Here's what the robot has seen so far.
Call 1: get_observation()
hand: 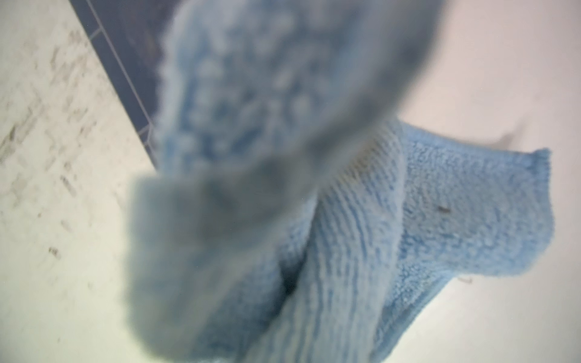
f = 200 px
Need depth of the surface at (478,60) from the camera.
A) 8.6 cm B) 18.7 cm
A
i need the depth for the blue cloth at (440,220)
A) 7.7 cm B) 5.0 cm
A
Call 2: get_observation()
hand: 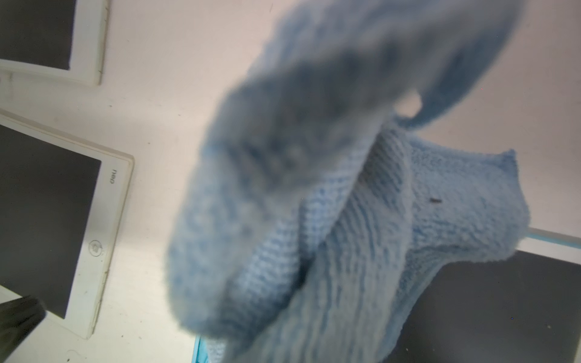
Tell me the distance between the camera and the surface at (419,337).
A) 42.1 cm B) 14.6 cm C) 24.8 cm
B
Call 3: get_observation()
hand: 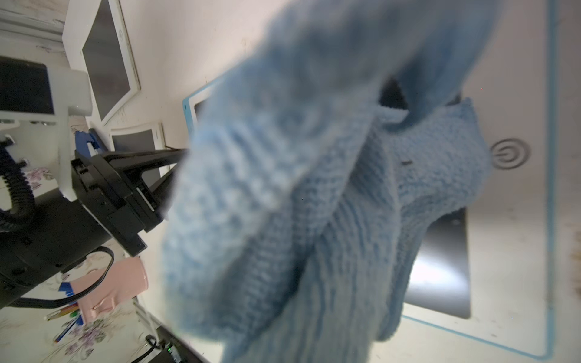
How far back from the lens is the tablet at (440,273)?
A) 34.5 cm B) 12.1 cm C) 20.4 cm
B
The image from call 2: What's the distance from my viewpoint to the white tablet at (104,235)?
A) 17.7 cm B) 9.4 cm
A
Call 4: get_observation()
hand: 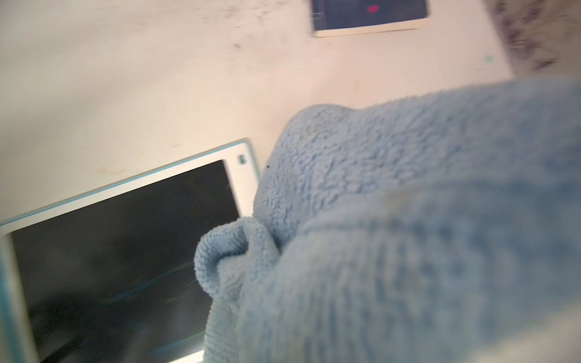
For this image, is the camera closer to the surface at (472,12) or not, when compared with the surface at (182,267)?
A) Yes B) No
B
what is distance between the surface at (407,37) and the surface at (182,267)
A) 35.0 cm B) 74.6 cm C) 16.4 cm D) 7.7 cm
A
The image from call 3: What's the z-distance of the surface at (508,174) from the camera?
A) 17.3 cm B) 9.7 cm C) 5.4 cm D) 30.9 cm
B
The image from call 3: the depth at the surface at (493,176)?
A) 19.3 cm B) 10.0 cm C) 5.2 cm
B
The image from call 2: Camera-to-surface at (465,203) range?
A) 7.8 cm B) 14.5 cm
A
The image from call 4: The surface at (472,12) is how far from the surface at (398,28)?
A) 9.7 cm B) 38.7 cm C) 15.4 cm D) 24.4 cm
A
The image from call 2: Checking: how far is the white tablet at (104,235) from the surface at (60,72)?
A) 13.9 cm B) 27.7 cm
A
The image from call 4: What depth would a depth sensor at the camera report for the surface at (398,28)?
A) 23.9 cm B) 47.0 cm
A
